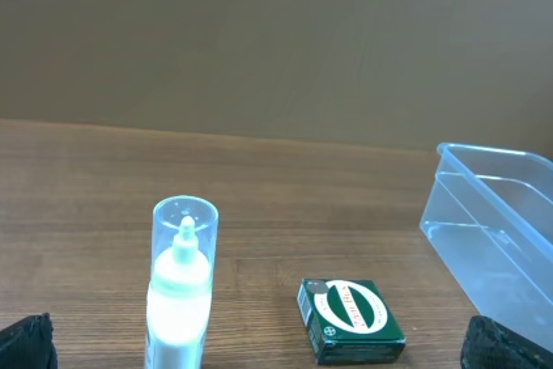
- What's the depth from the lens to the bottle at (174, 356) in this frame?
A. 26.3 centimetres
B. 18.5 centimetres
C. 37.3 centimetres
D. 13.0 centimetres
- B
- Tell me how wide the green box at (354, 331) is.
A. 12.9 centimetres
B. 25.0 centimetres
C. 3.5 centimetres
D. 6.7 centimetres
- D
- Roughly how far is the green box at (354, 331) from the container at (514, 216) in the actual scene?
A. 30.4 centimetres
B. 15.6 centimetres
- B
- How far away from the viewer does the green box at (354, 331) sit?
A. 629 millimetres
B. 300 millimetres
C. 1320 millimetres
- B
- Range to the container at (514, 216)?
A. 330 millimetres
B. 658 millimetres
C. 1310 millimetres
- A
